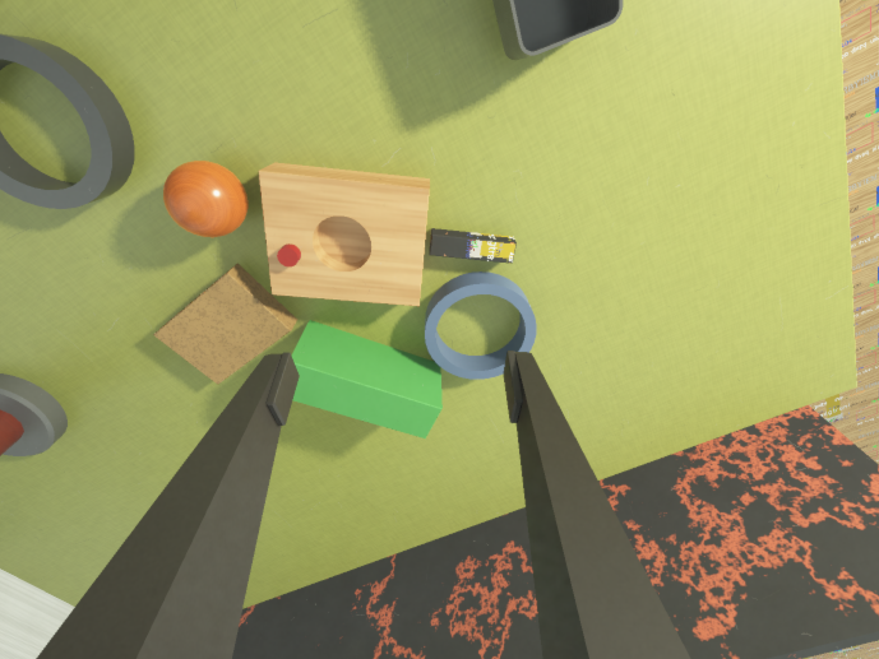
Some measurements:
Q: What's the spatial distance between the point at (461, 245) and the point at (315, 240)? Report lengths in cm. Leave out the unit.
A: 10.8
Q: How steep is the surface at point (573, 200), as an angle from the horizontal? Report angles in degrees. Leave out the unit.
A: 0
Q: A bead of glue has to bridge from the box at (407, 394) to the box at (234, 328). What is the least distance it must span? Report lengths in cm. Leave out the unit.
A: 1.0
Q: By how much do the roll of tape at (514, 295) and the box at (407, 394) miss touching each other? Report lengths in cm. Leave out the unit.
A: 0.9
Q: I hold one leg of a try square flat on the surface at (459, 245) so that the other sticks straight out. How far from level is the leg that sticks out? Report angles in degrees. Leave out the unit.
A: 89
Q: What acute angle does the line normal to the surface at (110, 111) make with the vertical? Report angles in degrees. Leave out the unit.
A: 90
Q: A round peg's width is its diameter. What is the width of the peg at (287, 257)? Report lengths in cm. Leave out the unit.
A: 1.5
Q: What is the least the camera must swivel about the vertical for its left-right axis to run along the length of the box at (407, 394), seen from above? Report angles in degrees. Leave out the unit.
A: 23
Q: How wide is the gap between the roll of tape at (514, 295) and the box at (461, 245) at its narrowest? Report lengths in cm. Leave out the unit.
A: 1.6
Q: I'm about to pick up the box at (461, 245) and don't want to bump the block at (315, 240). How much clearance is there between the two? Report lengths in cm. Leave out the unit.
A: 0.5
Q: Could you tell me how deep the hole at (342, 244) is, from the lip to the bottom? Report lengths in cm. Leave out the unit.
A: 1.7
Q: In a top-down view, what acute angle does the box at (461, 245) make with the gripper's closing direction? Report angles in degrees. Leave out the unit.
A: 7
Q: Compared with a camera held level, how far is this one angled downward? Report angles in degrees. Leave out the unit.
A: 59
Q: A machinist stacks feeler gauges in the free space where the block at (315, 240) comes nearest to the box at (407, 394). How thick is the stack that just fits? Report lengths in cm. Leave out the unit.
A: 3.9
